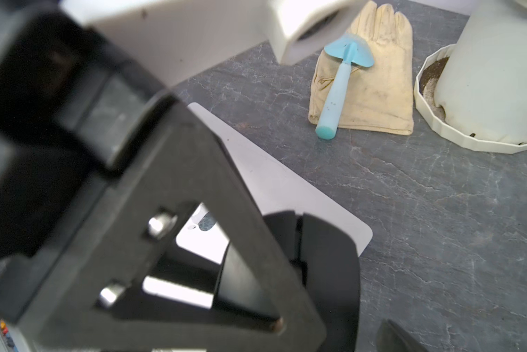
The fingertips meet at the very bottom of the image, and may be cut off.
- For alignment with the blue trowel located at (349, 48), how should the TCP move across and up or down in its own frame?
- 0.120 m right, 0.122 m up
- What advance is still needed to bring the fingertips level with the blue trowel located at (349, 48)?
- 0.327 m
